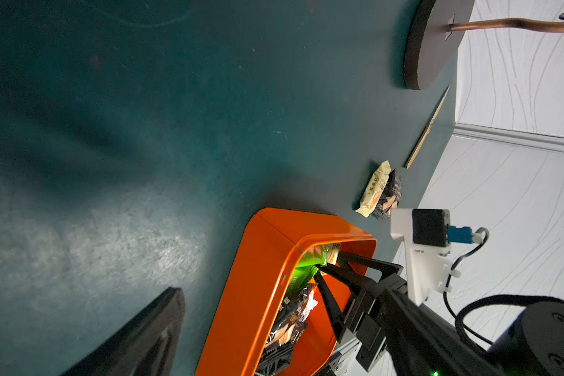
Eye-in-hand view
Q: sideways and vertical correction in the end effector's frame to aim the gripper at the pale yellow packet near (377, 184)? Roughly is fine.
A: Right 15 cm, then down 6 cm.
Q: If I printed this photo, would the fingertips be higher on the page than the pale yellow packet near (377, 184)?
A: No.
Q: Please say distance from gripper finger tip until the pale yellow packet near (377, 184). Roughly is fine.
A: About 28 cm.
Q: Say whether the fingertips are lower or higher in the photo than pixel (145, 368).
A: Higher.
